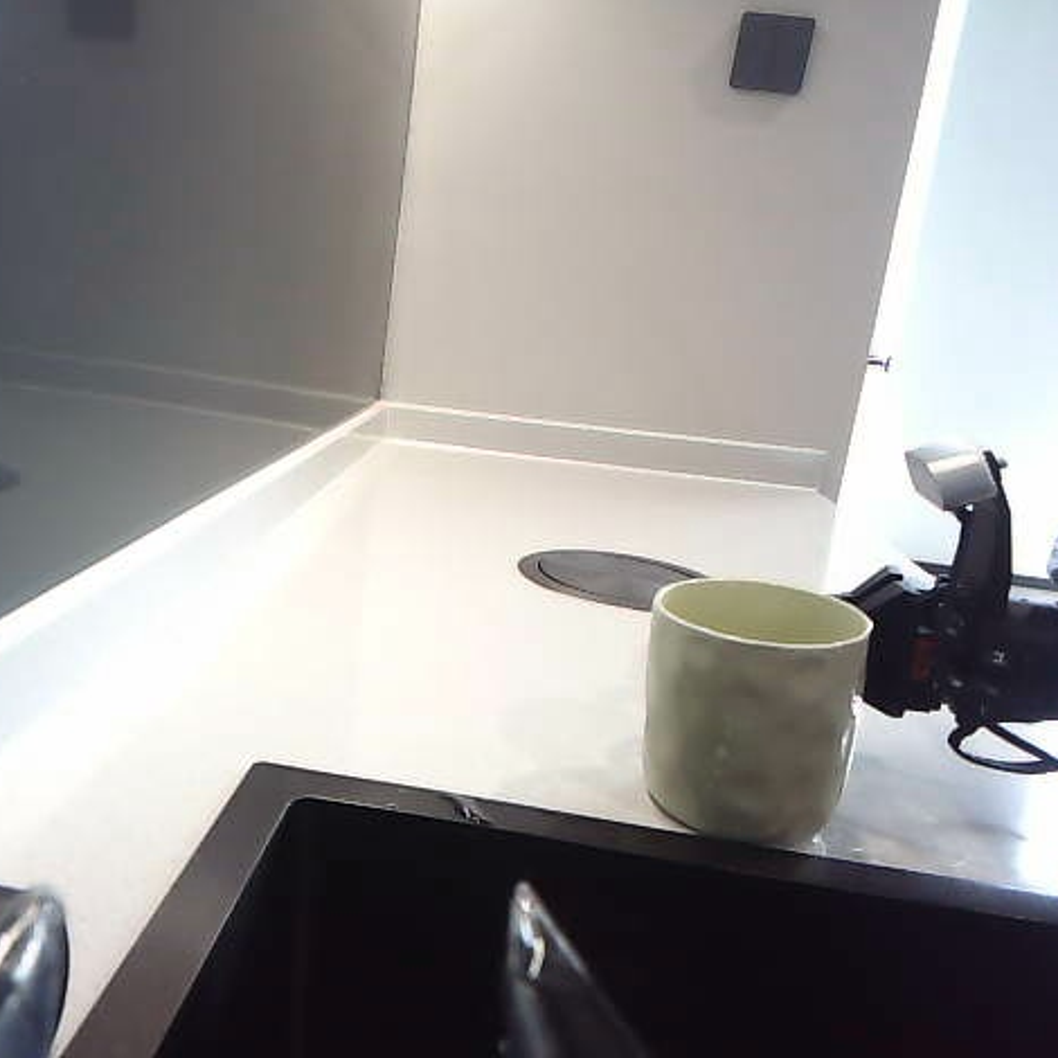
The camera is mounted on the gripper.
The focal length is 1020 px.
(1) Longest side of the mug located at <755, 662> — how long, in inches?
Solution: 4.8 in
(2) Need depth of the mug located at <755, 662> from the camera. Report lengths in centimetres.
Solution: 41.9 cm
